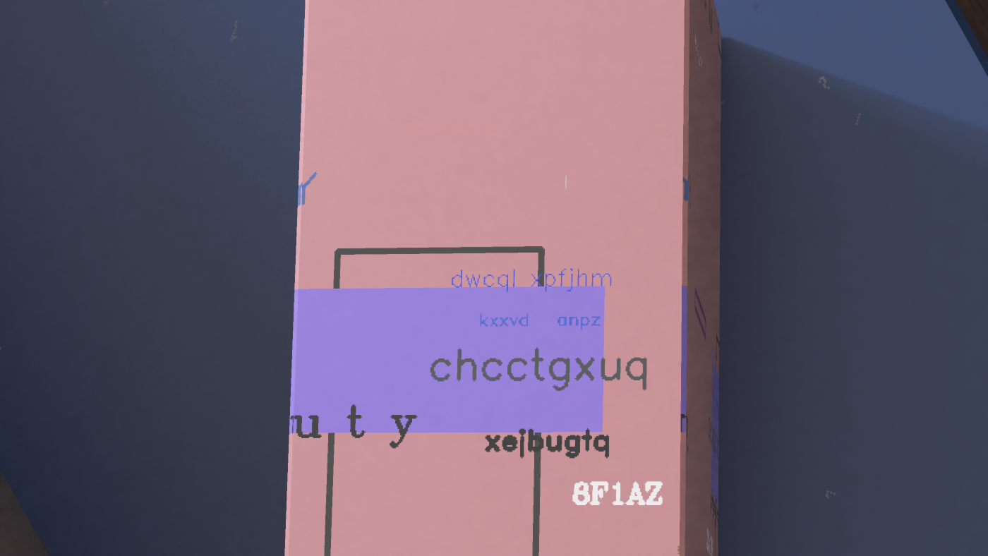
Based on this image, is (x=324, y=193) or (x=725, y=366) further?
(x=725, y=366)

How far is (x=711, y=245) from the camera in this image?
0.570m

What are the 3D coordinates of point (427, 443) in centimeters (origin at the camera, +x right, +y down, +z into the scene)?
(-1.1, 2.7, 51.2)

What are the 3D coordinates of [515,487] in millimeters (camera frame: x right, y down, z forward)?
(3, 34, 508)

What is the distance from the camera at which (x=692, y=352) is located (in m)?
0.523

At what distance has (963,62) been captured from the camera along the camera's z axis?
1.949ft

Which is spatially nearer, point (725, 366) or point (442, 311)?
point (442, 311)

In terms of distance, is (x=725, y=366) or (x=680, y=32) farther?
(x=725, y=366)

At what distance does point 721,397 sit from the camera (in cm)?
58.6

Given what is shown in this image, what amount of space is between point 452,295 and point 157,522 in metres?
0.106

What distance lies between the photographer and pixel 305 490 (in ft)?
1.683

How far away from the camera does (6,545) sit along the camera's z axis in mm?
563

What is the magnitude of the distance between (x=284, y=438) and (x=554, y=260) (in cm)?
9.9

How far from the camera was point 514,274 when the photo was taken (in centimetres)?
51.6

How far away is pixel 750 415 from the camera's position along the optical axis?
584 mm

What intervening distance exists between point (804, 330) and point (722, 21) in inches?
2.45

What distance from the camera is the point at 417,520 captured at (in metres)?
0.509

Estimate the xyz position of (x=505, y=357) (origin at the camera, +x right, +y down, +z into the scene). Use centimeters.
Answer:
(0.2, 1.3, 51.3)

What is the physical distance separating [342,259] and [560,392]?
43 mm

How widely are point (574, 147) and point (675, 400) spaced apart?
0.046 meters
